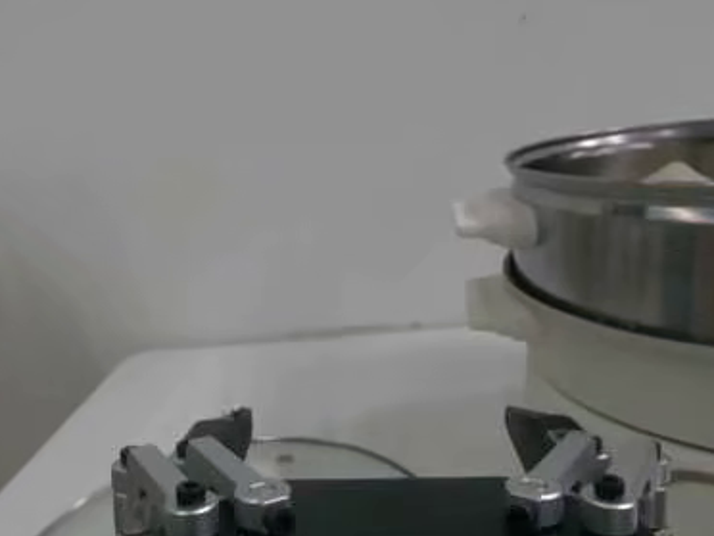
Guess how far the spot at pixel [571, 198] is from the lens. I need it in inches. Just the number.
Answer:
12.6
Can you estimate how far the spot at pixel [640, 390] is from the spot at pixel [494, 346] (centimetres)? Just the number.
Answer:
35.6
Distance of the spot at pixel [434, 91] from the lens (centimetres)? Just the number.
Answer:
66.3
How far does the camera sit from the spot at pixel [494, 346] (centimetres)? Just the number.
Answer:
66.9
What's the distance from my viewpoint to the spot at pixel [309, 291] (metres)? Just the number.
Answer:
0.733
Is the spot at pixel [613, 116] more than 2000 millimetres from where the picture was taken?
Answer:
nope
